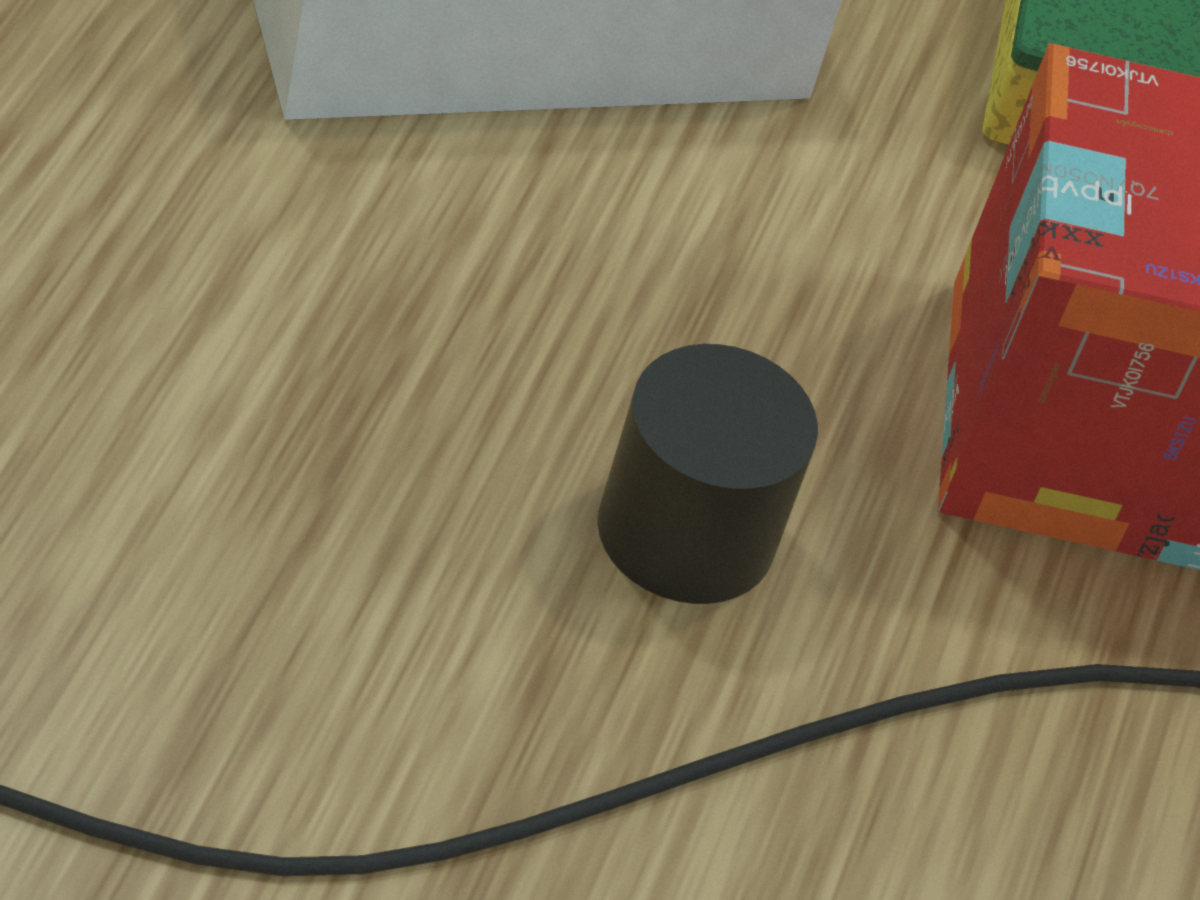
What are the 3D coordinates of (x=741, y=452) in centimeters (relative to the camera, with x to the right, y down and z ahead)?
(2.7, 0.0, 62.9)

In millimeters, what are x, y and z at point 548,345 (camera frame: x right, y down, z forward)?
(-11, -22, 687)

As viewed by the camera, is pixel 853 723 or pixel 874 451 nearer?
pixel 853 723

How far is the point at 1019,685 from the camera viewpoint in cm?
64.9

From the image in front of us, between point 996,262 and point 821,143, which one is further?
point 821,143

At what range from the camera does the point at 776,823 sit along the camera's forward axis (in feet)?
2.032

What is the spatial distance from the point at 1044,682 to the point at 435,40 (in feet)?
0.629

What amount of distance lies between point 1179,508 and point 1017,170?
77mm

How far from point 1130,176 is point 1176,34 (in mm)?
111

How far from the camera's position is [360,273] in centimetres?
69.1

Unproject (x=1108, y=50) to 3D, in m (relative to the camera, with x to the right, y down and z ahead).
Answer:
(0.114, -0.090, 0.736)

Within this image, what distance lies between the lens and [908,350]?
0.706 metres

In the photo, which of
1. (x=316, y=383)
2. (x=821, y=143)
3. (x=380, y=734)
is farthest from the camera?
(x=821, y=143)

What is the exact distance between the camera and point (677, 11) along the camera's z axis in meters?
0.718

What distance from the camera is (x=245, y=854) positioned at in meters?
0.589

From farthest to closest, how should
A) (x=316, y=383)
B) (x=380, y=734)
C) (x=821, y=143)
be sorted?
(x=821, y=143), (x=316, y=383), (x=380, y=734)

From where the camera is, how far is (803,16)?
729 millimetres

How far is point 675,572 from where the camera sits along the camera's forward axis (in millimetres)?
643

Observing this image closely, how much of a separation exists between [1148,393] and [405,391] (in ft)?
0.494

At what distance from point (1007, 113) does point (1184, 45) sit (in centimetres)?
4.3

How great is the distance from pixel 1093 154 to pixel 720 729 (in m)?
0.136

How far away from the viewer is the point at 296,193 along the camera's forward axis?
2.303 feet

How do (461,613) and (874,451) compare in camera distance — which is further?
(874,451)
